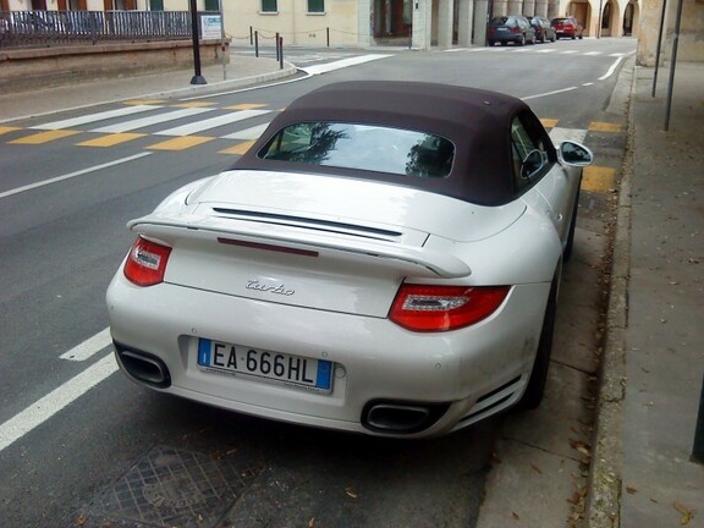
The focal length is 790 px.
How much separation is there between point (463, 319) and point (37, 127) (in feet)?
43.5

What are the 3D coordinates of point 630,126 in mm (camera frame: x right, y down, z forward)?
(4871, -2409, 13792)

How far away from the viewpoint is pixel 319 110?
180 inches

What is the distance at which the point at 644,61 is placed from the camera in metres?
26.8

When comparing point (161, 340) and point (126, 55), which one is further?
point (126, 55)

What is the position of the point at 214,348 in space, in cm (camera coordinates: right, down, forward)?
(-59, 37, 342)

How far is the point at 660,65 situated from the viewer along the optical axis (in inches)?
1018

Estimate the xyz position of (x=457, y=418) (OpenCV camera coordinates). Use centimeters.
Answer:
(45, 66, 337)

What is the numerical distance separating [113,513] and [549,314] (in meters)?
2.28

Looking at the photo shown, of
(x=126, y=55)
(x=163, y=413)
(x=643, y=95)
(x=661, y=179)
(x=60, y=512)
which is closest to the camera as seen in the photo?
(x=60, y=512)

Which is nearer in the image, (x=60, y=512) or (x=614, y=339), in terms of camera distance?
(x=60, y=512)

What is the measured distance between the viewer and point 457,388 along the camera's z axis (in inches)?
128

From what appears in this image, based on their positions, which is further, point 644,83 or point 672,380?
point 644,83

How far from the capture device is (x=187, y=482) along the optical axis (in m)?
3.53

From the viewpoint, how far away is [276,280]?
332cm

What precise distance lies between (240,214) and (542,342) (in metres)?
1.60

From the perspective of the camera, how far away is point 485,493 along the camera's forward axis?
3.53m

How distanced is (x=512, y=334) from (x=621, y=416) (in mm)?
941

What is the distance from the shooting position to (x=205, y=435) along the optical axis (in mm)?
3906

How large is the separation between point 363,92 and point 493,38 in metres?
44.3

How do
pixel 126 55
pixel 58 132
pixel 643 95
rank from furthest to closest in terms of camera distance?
pixel 126 55 > pixel 643 95 > pixel 58 132

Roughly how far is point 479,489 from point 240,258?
58.8 inches

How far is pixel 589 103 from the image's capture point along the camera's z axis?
17.6 m
